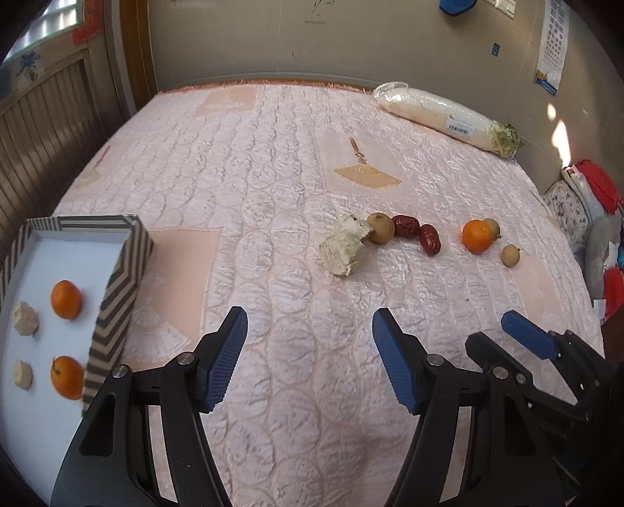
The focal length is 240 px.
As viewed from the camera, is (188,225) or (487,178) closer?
(188,225)

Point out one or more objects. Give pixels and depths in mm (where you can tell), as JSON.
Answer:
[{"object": "pink quilted bedspread", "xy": [273, 176], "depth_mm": 234}, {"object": "loose orange", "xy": [477, 236], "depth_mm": 189}, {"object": "wall", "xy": [351, 39]}, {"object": "brown longan", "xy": [380, 228], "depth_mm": 184}]

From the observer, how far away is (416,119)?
0.350 m

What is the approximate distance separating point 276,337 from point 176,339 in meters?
0.069

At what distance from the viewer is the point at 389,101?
0.341 metres

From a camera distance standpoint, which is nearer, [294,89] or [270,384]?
[270,384]

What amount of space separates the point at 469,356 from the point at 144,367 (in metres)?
0.216

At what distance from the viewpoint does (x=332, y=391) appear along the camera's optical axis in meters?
0.130

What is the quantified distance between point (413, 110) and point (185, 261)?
0.411 metres

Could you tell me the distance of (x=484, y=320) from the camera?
0.162 metres

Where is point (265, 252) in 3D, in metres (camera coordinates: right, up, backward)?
(-0.033, 0.002, -0.182)

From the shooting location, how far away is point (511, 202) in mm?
271

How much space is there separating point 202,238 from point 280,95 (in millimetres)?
343

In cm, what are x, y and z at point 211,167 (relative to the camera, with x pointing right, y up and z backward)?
(-10.8, 9.7, -23.8)

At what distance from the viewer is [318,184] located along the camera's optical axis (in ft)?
0.761

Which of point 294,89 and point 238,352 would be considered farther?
point 294,89

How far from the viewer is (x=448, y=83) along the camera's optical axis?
506 mm

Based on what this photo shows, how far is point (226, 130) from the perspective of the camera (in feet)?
0.938
